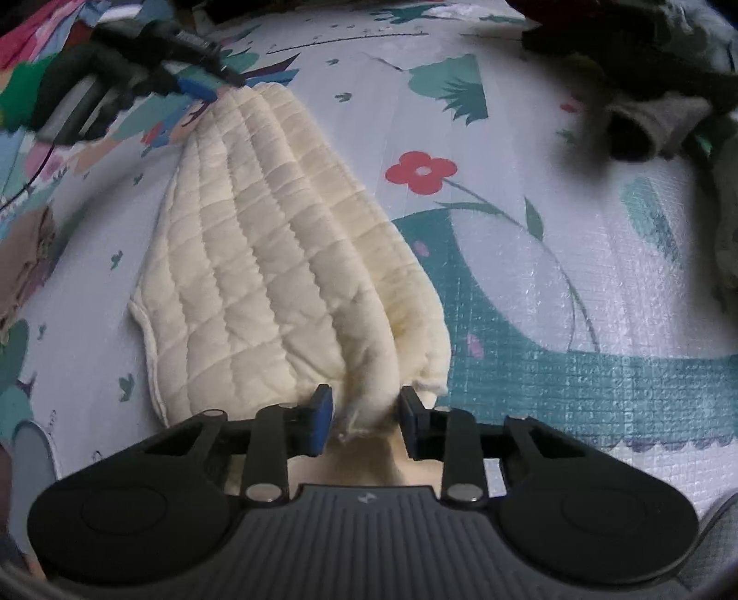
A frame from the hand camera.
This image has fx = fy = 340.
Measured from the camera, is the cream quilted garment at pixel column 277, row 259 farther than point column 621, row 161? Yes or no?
no
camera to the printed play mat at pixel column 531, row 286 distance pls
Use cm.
20.0 centimetres
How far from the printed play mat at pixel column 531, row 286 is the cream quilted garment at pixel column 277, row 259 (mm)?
154 millimetres
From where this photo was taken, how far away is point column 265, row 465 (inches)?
2.5 inches
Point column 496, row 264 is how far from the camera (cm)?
21.1 centimetres
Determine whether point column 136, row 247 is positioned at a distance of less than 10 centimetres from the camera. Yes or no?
no
